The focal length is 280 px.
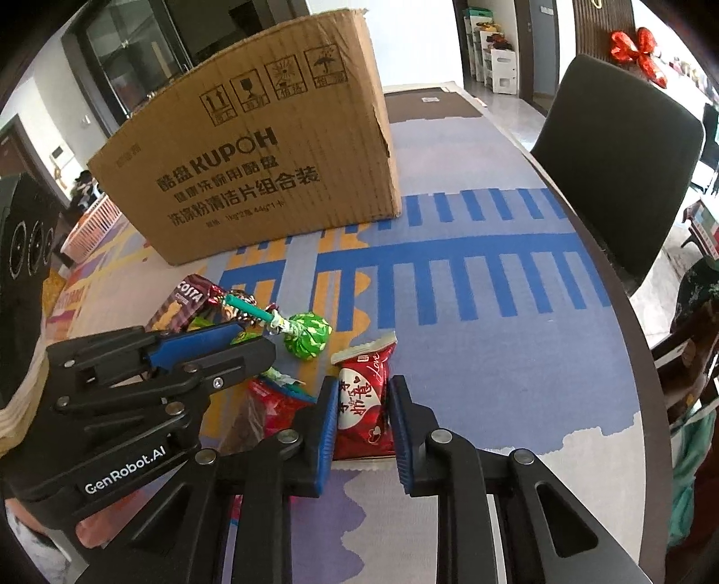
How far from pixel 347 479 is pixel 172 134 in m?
0.219

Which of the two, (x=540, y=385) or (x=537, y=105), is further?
(x=537, y=105)

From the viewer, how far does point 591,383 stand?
105 millimetres

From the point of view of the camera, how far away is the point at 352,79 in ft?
0.338

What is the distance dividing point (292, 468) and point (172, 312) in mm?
169

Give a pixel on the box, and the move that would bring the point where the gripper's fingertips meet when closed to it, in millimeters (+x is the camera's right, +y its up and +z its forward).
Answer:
(252, 166), offset (-72, 127, 19)

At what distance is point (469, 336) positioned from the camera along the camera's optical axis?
0.450 feet

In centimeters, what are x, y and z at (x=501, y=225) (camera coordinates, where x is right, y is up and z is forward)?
(9.7, 5.9, 17.2)

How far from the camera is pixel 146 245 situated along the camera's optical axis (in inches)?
11.64

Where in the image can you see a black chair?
(620, 148)

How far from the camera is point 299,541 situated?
9.8 cm

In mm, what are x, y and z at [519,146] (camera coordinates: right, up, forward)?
(166, 174, 223)

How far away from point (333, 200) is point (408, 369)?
0.120m

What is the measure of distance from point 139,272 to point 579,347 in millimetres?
430

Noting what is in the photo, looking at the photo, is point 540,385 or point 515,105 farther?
point 515,105

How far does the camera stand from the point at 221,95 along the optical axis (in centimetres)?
10.2

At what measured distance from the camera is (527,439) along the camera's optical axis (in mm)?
103

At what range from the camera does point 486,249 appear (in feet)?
0.537

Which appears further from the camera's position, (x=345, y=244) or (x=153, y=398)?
(x=345, y=244)
